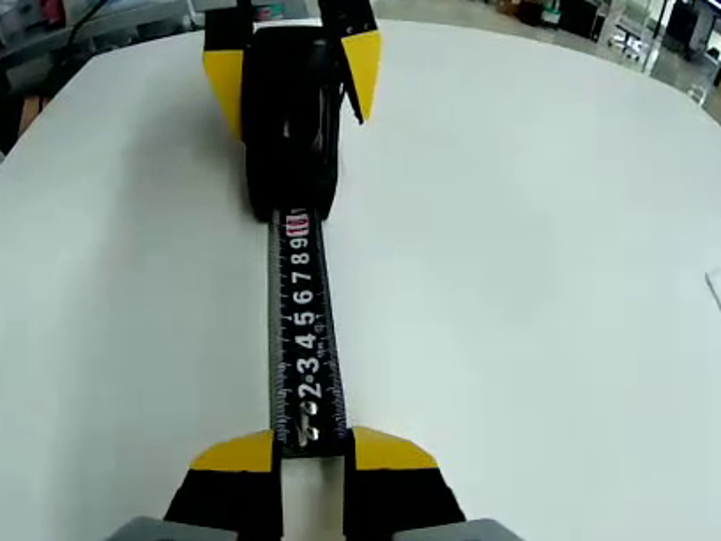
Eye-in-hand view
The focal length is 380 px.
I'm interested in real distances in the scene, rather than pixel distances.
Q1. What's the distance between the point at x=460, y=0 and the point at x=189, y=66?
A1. 478.5 centimeters

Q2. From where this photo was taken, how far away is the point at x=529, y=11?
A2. 342.3 centimeters

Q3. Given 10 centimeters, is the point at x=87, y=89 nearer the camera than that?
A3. no

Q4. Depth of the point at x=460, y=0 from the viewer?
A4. 364.7 centimeters

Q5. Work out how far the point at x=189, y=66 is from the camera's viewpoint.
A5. 30.9 centimeters

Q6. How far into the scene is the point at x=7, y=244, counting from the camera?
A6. 16.1 centimeters

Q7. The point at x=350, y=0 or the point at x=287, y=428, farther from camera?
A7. the point at x=350, y=0

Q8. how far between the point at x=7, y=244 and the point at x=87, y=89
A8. 23.0 centimeters

